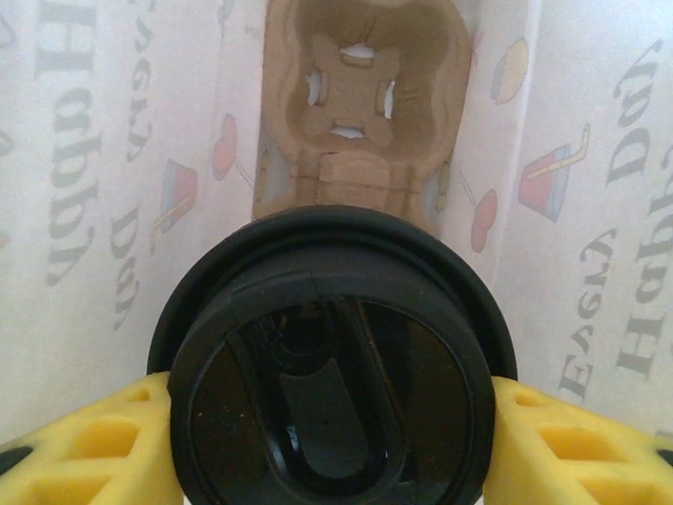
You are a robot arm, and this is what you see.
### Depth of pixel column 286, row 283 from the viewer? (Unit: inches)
3.0 inches

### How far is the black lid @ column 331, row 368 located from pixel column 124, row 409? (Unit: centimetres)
3.9 centimetres

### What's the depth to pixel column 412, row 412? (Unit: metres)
0.080 metres

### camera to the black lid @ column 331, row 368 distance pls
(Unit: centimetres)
8.0 centimetres

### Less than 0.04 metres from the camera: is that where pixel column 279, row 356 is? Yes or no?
no

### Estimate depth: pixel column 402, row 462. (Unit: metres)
0.080 metres

